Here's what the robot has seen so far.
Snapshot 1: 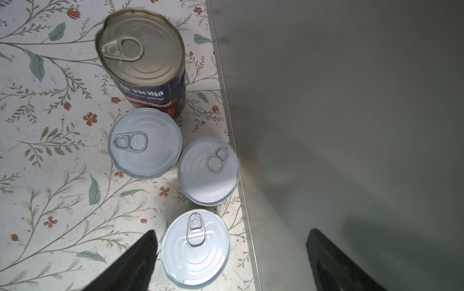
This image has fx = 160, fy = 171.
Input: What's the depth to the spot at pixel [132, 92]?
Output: Roughly 16.4 cm
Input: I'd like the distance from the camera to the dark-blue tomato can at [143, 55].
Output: Roughly 15.1 cm
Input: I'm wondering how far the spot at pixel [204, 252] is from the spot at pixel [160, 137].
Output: Roughly 12.9 cm
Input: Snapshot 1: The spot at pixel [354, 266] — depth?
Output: Roughly 6.7 cm
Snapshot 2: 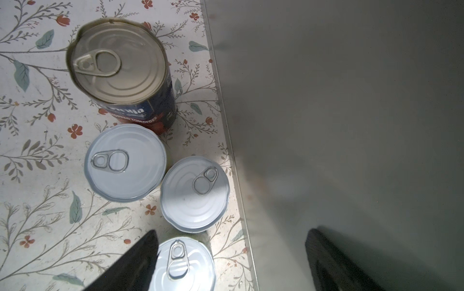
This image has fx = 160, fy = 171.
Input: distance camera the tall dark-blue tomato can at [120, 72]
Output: Roughly 13.6 cm
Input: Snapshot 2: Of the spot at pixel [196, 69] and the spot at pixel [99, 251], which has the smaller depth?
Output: The spot at pixel [99, 251]
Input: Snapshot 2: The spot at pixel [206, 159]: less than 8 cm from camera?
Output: No
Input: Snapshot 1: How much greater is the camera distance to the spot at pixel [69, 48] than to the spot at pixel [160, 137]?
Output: Roughly 4.5 cm
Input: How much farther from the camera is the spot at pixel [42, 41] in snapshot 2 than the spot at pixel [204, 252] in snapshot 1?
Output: 4.0 cm
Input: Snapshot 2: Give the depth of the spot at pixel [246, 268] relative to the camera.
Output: Roughly 23.4 cm
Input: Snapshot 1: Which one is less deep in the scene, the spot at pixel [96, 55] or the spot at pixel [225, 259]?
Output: The spot at pixel [225, 259]
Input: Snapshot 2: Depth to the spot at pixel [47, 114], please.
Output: Roughly 20.7 cm
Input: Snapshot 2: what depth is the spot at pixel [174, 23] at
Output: Roughly 26.7 cm
